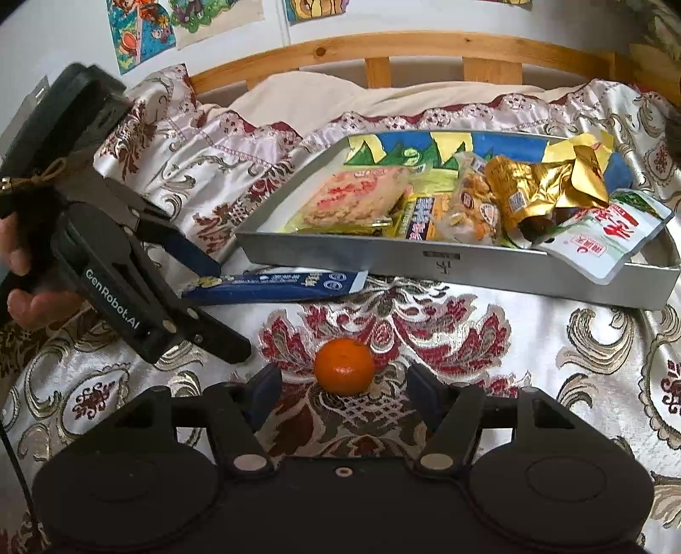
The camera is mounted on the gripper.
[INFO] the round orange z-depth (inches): 6.8
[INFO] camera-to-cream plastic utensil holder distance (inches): Not found
